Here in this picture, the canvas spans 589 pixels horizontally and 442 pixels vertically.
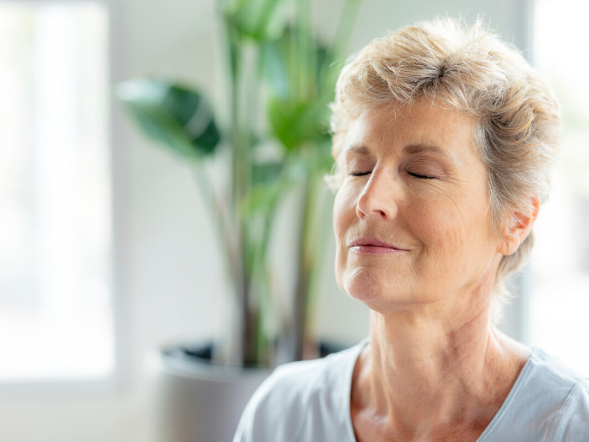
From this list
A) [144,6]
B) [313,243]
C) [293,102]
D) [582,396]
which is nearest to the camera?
[582,396]

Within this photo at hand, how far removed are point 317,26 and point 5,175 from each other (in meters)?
1.68

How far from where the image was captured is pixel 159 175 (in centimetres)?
292

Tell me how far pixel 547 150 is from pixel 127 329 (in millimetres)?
2377

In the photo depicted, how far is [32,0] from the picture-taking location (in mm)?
2940

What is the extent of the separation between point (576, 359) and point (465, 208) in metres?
1.93

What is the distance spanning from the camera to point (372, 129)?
3.43ft

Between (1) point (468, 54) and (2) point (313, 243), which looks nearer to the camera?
(1) point (468, 54)

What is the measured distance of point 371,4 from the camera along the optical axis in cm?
278

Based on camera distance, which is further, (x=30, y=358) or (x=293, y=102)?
(x=30, y=358)

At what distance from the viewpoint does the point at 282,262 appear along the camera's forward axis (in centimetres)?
293

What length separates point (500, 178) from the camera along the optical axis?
1.04 m

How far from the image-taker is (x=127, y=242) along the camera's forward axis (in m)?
2.95

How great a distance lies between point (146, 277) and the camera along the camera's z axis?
2955 mm

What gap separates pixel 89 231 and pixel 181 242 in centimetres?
52

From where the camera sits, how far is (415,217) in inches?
39.0

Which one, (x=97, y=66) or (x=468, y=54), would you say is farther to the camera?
(x=97, y=66)

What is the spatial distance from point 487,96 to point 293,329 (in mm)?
1491

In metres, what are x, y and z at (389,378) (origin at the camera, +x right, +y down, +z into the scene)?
(0.17, 0.28, 1.11)

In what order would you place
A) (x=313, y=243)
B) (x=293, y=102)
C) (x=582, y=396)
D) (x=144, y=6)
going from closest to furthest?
1. (x=582, y=396)
2. (x=293, y=102)
3. (x=313, y=243)
4. (x=144, y=6)

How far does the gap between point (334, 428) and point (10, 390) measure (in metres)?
2.42

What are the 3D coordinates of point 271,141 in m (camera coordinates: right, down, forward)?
(-0.09, -0.32, 2.49)

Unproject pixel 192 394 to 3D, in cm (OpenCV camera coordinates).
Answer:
(-35, 59, 213)
